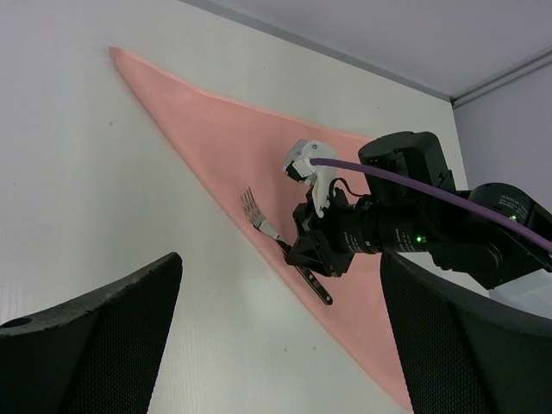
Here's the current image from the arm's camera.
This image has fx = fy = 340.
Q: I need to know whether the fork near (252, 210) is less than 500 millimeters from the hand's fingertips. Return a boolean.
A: True
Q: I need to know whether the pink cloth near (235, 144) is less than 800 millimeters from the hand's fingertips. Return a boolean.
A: True
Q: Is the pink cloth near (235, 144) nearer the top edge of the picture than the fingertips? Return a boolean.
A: True
